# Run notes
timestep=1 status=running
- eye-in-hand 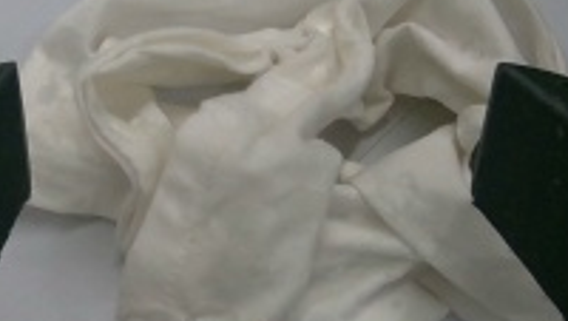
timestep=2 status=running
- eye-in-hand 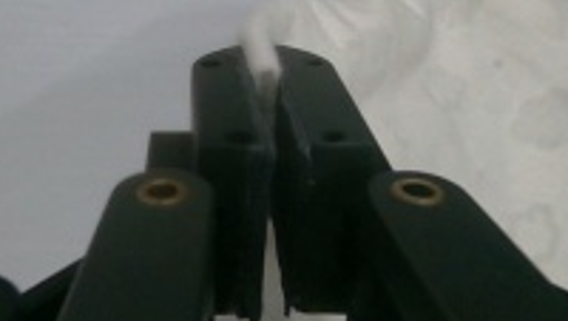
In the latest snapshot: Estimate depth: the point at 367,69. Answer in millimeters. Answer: 174 mm
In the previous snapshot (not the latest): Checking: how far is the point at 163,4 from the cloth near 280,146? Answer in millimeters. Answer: 92 mm
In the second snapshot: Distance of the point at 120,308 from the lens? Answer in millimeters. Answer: 60 mm
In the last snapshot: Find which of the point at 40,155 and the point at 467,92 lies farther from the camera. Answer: the point at 467,92
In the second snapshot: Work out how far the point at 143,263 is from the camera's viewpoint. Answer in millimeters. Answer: 67 mm
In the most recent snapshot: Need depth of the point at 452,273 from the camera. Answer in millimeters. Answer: 67 mm
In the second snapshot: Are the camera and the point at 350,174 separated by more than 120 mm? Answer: no
